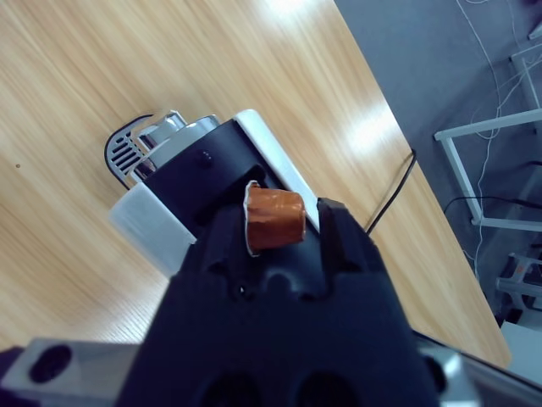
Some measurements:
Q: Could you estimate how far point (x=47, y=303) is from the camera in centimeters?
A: roughly 26.0 centimeters
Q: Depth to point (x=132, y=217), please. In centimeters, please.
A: roughly 11.0 centimeters
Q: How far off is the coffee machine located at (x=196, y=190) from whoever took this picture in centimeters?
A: roughly 11.0 centimeters
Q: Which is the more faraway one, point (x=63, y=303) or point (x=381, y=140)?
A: point (x=381, y=140)
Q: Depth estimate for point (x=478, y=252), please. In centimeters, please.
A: roughly 184.8 centimeters
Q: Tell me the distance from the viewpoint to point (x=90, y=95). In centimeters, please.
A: roughly 26.8 centimeters
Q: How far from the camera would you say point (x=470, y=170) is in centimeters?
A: roughly 180.5 centimeters
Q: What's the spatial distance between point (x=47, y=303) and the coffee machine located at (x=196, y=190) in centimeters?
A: roughly 27.6 centimeters
